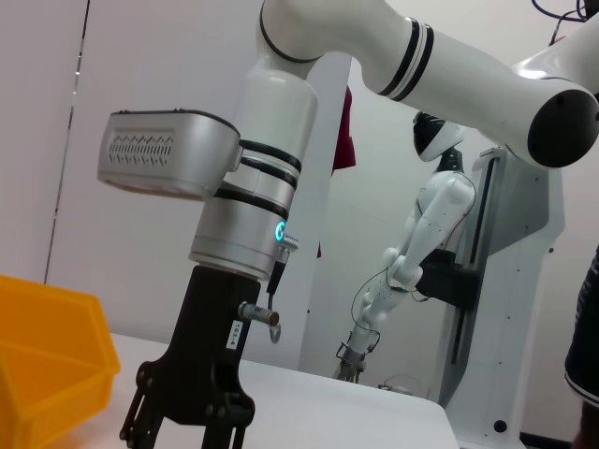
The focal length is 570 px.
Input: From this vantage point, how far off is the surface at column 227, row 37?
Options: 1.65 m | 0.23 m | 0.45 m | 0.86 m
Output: 0.86 m
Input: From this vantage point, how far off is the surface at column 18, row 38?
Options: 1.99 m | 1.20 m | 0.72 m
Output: 0.72 m
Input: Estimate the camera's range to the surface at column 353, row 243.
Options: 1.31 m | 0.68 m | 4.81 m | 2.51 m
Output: 2.51 m
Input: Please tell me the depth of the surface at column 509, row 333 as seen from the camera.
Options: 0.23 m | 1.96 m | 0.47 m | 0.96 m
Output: 1.96 m
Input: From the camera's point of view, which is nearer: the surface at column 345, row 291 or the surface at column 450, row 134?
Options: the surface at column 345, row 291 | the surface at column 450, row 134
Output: the surface at column 450, row 134
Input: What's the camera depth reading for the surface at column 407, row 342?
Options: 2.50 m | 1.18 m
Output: 2.50 m
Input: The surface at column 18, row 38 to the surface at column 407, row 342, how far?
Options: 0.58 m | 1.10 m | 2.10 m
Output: 2.10 m
